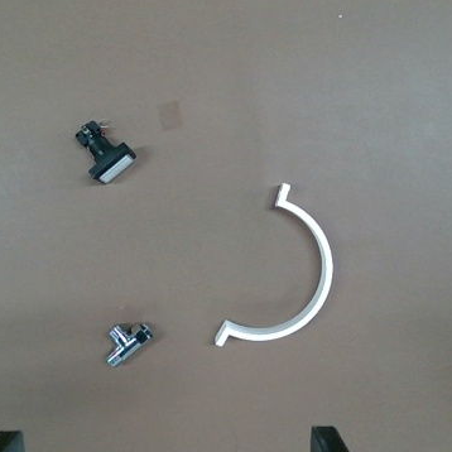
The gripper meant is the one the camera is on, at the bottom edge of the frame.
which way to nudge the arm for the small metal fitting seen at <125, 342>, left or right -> left
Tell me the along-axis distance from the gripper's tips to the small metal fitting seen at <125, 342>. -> 15.1 in
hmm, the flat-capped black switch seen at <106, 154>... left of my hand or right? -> left
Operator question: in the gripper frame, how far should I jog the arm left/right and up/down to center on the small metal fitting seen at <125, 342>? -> 3.0 in left; 2.8 in down
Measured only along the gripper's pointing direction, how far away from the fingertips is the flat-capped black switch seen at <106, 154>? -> 15.0 in
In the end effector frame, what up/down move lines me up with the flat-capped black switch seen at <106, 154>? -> 5.5 in up
